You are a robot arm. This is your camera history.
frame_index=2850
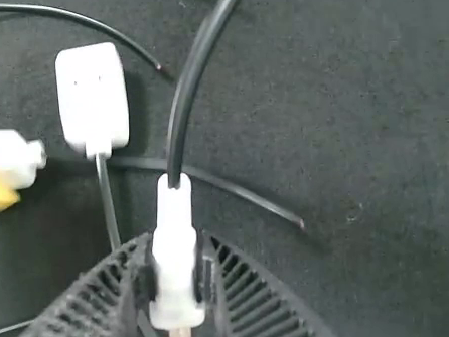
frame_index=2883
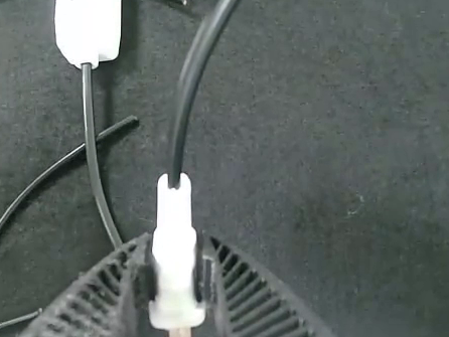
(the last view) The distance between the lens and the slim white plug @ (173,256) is 12.2 cm.
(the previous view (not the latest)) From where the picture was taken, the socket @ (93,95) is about 21.6 cm away.
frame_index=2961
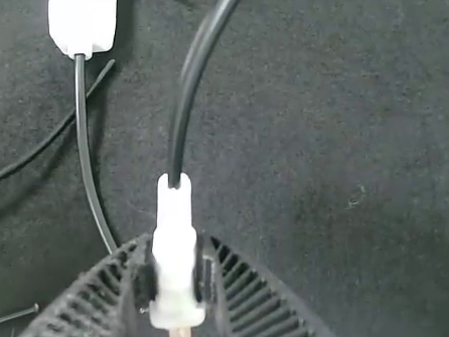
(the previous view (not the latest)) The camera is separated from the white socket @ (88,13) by 22.5 cm.
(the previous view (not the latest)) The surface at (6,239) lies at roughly 21.1 cm from the camera.
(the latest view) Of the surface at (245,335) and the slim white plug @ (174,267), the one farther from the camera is the slim white plug @ (174,267).
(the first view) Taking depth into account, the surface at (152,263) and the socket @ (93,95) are 12.0 cm apart.
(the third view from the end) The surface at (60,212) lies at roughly 21.7 cm from the camera.
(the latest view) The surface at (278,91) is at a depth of 21.5 cm.
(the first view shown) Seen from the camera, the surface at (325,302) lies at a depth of 18.9 cm.
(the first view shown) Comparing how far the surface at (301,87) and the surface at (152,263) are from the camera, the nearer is the surface at (152,263).
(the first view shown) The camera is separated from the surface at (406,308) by 18.5 cm.
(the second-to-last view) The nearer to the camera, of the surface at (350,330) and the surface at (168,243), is the surface at (168,243).
